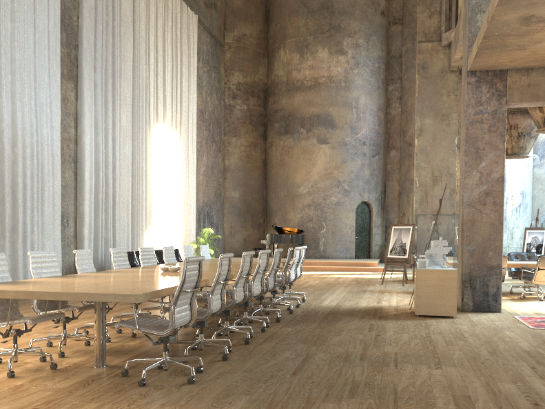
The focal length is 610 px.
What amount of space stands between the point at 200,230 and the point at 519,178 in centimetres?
1208

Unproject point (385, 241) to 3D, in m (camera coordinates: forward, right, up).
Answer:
(25.19, 4.68, -1.56)

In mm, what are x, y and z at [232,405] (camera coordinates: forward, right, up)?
(4153, -281, -1412)

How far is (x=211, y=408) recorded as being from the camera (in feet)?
13.3

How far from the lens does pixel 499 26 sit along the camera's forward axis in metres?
7.93

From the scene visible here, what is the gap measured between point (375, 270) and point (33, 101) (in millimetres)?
12977

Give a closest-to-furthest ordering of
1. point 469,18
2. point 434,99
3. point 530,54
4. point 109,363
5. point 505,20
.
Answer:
point 109,363, point 505,20, point 530,54, point 469,18, point 434,99

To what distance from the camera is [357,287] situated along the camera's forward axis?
14.4 meters

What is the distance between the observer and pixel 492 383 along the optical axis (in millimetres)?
4916

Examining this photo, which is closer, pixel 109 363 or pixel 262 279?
pixel 109 363

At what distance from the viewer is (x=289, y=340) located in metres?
6.86

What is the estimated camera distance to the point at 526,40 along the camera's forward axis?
27.8ft

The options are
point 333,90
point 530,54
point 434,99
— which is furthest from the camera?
point 333,90

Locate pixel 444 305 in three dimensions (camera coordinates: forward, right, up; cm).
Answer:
(897, 256, -151)

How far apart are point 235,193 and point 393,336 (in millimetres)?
18194

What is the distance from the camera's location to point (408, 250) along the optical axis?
592 inches

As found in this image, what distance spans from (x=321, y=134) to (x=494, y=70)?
14189 mm

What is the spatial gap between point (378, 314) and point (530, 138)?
11.3m

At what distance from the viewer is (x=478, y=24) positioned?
32.8 feet

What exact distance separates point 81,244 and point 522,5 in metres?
9.85

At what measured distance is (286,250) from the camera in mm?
24359

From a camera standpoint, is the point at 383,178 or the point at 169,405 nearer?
the point at 169,405

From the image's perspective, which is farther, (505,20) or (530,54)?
(530,54)
